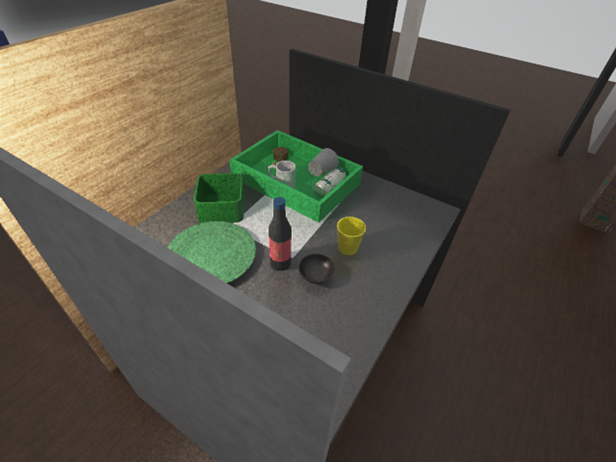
Compare the spot at pixel (305, 167) with the bottle at pixel (280, 237): which one is closer to the camera?
bottle at pixel (280, 237)
How far off is the spot at pixel (288, 180) from whoever took this picture (feet)? Just the number.
4.2
The can at pixel (328, 182) — depth (feet)? Just the number.
4.1
what's the real distance the bin at pixel (219, 192) to the can at pixel (328, 182)
Measure in feet. Just the number.
1.2
Is the spot at pixel (7, 84) or the bin at pixel (219, 192) the nearer one?
spot at pixel (7, 84)
Guess how far the bowl at pixel (317, 268) is from the lens. Measure in feet. Just the number.
3.5
If you measured straight from the bowl at pixel (317, 268) to the bottle at pixel (280, 237) with a ruler, what would you get (feet)? Just the number.
0.5
Checking: how far is the spot at pixel (305, 167) from the spot at pixel (357, 150) (feet)? Just the number.
1.0
